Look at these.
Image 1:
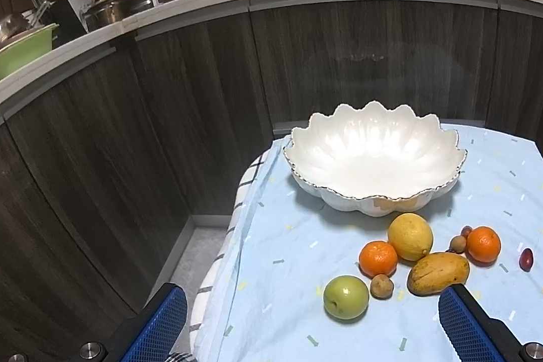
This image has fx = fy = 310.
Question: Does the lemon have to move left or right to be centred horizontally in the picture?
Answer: Left.

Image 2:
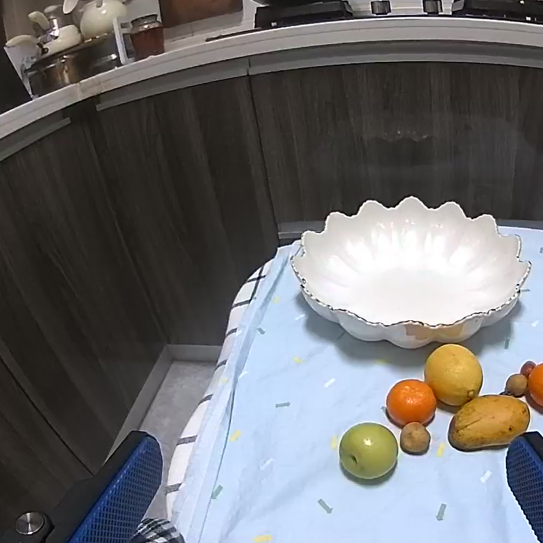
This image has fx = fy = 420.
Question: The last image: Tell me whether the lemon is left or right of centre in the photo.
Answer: Right.

